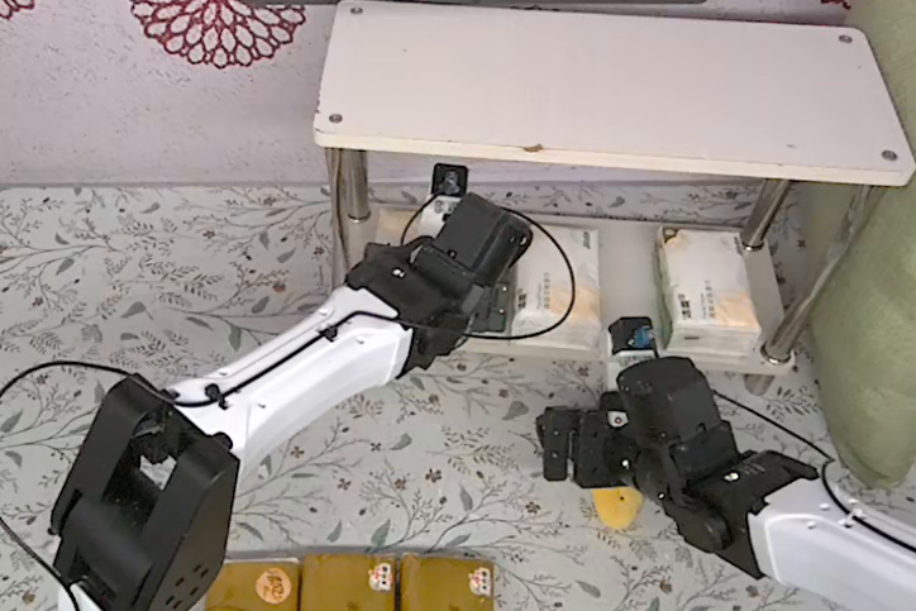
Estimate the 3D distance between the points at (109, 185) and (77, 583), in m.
0.766
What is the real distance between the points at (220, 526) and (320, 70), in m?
0.456
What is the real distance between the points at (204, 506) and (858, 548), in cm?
38.2
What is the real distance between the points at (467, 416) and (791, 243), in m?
0.501
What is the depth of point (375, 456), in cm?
99.4
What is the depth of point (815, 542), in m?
0.580
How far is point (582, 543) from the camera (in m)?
0.929
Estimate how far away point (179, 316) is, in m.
1.115
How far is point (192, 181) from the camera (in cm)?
126.3
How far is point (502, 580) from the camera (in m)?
0.909
